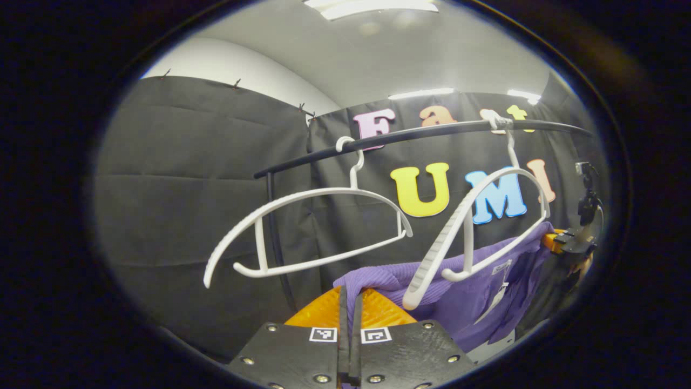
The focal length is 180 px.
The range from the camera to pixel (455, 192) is 75.9 cm.
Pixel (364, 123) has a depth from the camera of 107.5 cm.
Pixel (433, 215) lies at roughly 78.2 cm from the camera.
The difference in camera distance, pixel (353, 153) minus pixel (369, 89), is -121.1 cm.
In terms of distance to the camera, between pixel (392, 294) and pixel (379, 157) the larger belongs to pixel (379, 157).
